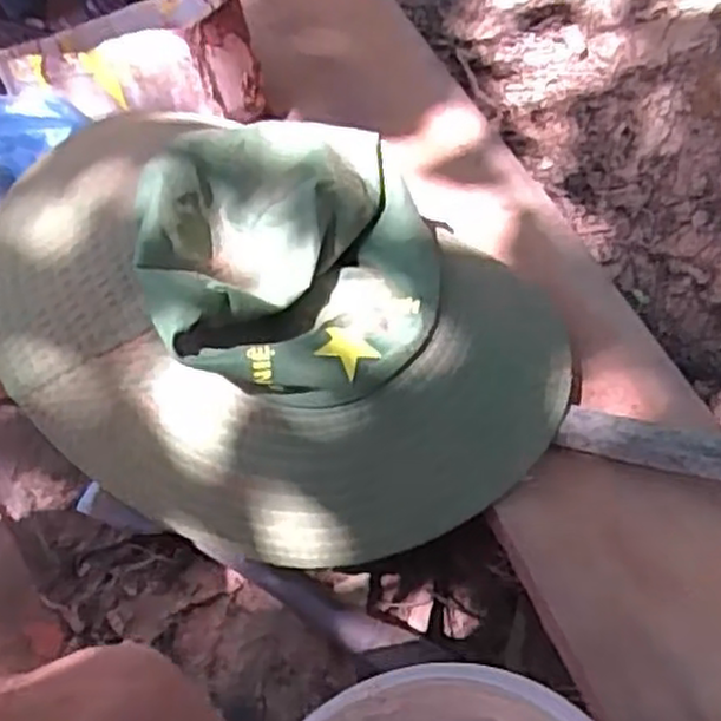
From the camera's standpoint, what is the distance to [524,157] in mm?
750

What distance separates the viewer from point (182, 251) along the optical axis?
1.587 ft

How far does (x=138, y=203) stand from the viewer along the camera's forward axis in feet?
1.634

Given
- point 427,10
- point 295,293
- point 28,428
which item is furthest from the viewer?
point 427,10

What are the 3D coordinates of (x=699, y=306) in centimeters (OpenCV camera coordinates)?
(25.7, -4.1, 66.4)

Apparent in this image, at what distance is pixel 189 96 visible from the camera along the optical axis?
63.0 cm

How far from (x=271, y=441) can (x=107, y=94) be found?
30.4 cm

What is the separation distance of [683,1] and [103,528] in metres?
0.691

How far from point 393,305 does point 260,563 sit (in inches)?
6.67

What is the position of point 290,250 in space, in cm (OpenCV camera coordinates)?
(-3.8, -6.1, 50.1)

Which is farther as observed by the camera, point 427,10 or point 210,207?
point 427,10

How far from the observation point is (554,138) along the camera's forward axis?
2.531 ft

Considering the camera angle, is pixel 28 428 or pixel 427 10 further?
pixel 427 10

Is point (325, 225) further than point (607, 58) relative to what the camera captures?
No

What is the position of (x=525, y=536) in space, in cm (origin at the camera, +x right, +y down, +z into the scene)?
(9.5, 10.0, 50.4)

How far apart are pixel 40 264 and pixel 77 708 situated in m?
0.325

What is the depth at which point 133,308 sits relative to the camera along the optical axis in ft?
1.660

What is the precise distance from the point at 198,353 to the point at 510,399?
18.2 centimetres

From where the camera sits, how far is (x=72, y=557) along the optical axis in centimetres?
52.1

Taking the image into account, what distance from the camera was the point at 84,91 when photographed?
64.1cm

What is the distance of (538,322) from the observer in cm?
53.3

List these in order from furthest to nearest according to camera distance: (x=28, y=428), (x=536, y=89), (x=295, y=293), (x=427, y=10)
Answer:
(x=427, y=10)
(x=536, y=89)
(x=28, y=428)
(x=295, y=293)

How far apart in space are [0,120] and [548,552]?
1.471 feet
